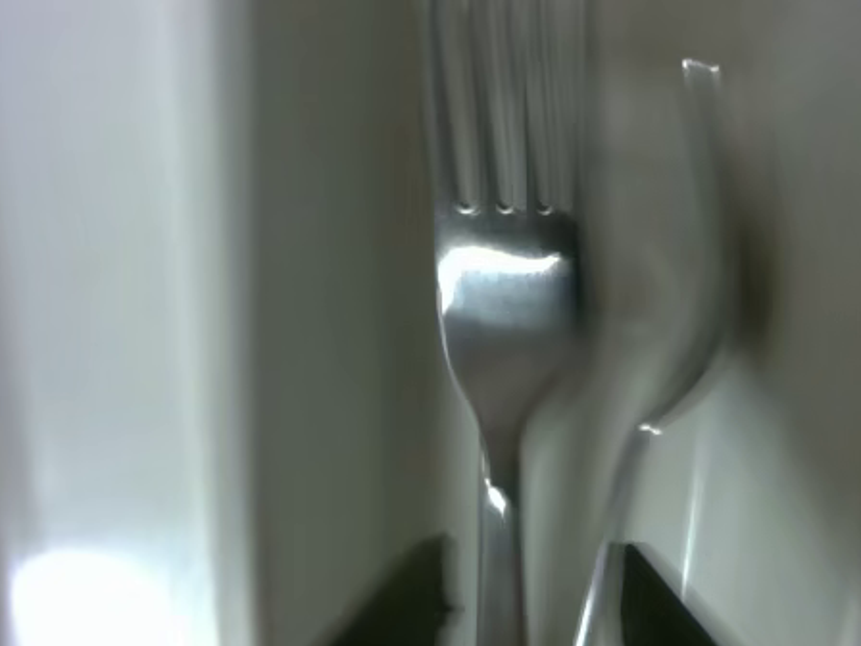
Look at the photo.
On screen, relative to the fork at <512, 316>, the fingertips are lower.
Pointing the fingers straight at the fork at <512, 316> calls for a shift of 0.002 m to the left and 0.024 m up.
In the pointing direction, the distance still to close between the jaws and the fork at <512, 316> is 0.044 m.
